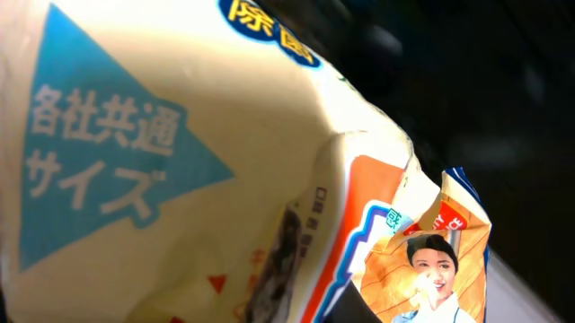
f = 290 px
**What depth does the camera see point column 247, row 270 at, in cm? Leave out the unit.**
6.4

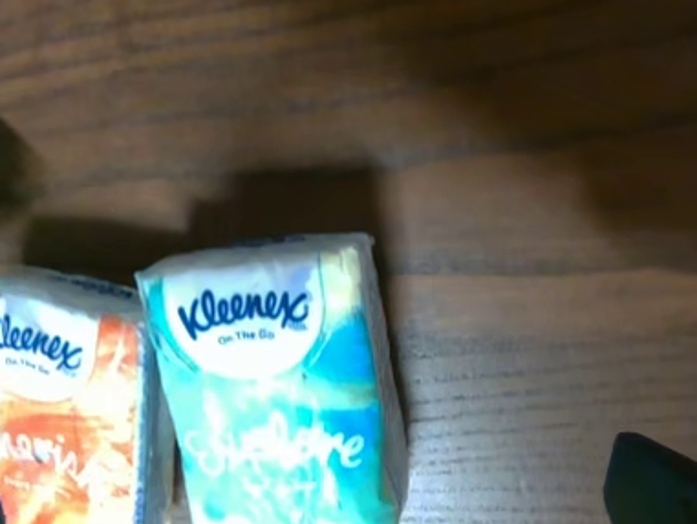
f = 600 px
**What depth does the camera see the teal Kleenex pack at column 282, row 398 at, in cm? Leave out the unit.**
12.6

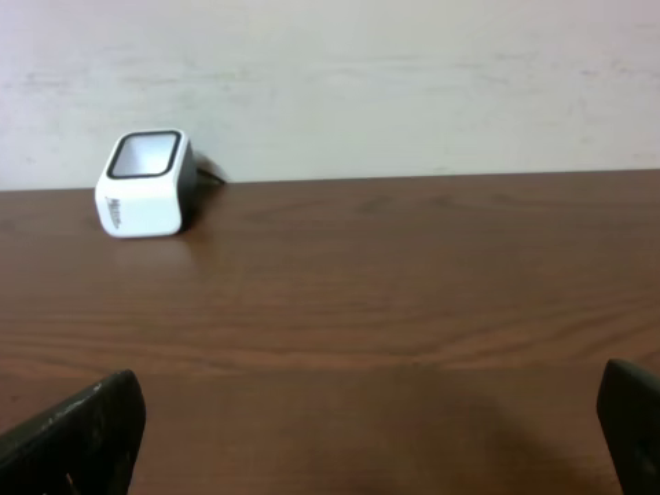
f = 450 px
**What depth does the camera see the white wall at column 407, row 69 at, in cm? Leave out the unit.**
53.2

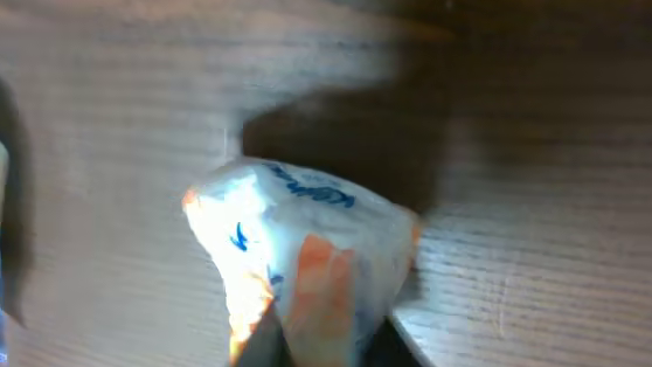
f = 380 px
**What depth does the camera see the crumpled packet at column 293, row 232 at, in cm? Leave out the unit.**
7.5

